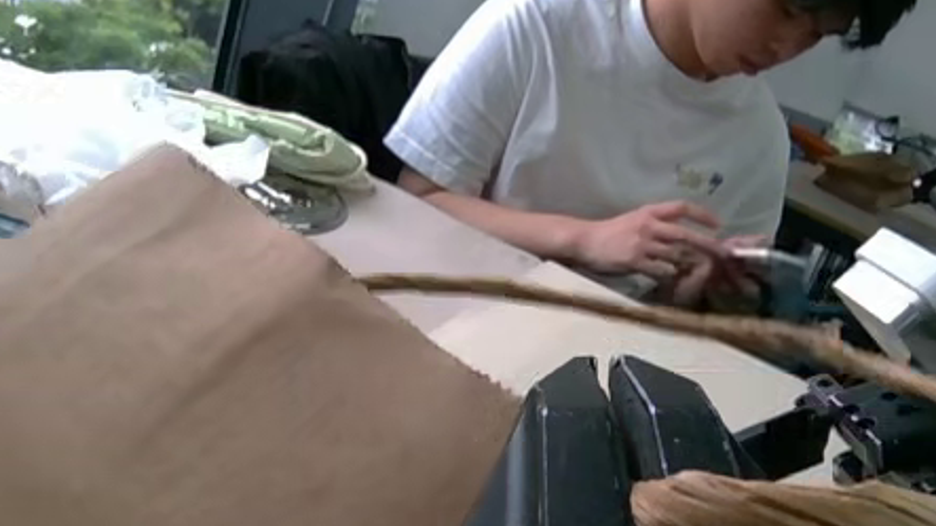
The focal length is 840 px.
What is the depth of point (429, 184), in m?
0.940
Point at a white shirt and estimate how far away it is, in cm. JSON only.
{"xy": [550, 108], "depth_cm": 90.8}
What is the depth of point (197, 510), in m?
0.109
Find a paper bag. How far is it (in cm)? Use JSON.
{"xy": [174, 476], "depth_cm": 11.2}
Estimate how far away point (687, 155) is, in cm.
95.2
